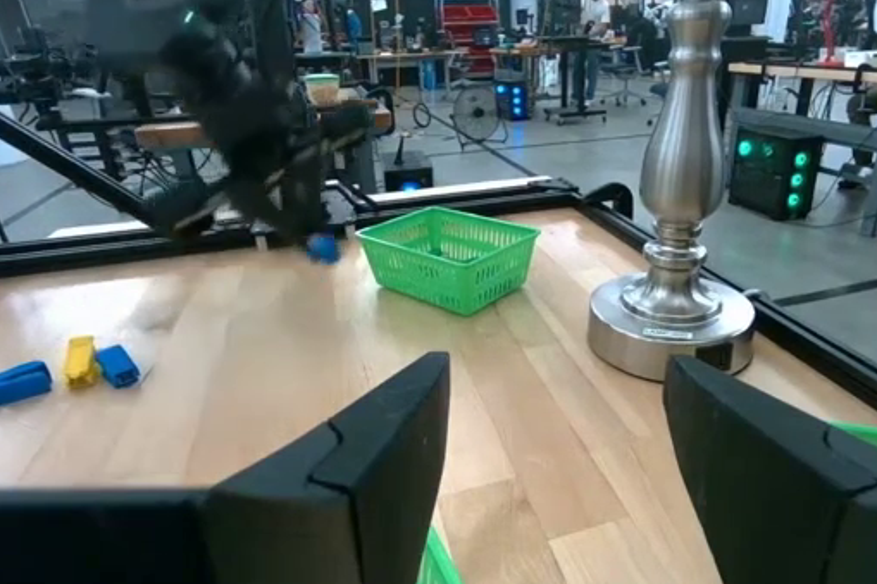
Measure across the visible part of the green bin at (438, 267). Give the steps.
Real size ≈ 16.0 cm
Edges: (362, 242), (526, 277)
Size in the image = √((526 - 362)² + (277 - 242)²) = 168 px
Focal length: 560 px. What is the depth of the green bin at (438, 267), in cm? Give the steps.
Depth = focal length × real size / size in the image = 560 × 16.0 / 168 = 53.3 cm
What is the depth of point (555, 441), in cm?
34.5
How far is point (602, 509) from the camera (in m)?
0.29
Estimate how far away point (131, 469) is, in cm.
33.2
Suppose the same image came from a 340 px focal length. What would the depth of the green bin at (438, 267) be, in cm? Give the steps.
Depth = focal length × real size / size in the image = 340 × 16.0 / 168 = 32.4 cm
